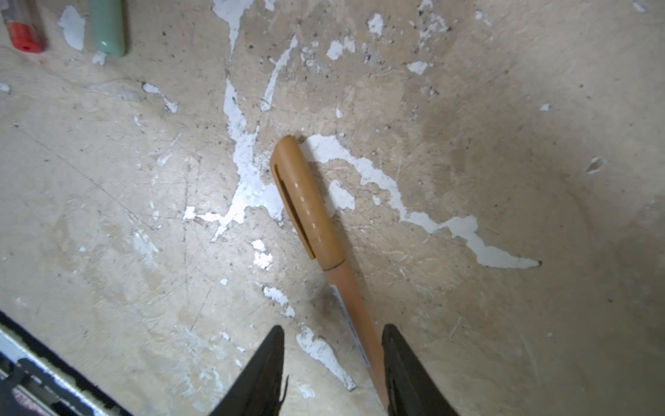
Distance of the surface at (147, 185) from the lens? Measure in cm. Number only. 11.3
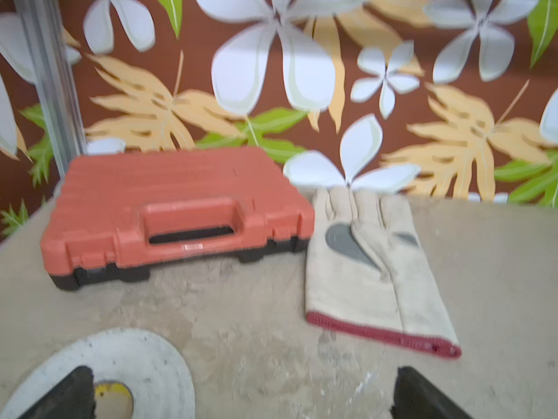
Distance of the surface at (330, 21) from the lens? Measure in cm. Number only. 42.6
